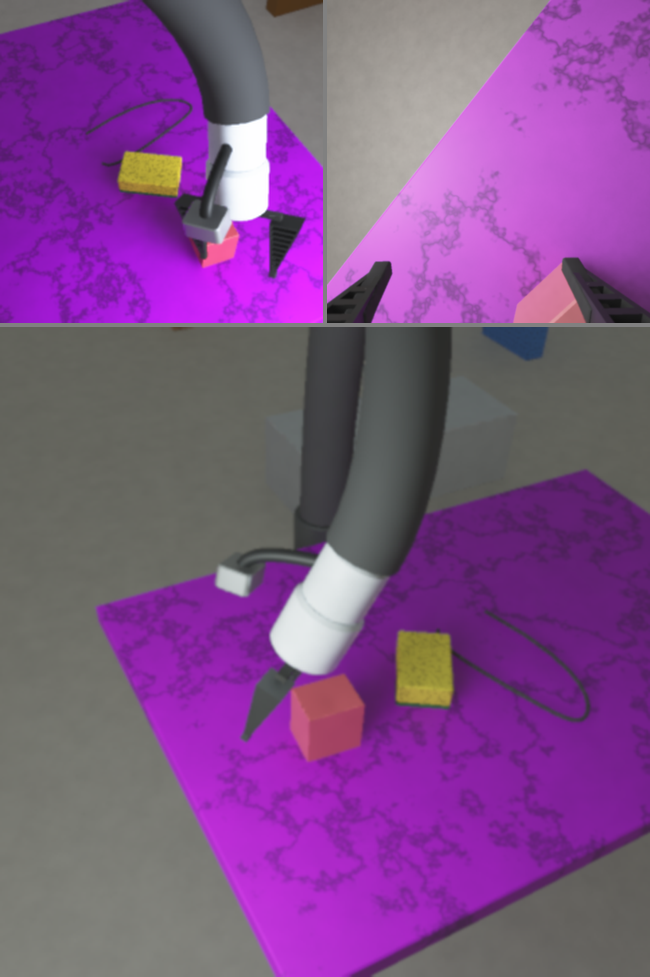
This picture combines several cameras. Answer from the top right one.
how much farther is the point at column 480, row 69 compared to the point at column 626, row 64
Give it in centimetres. A rough figure will do. 90 cm
How far away from the viewer does the point at column 610, row 103 sit, in centimetres? A rough figure will do. 19 cm
Determine whether the point at column 358, row 33 is located at a distance greater than 100 cm from the camera. Write 1 for yes and 0 for no. 1
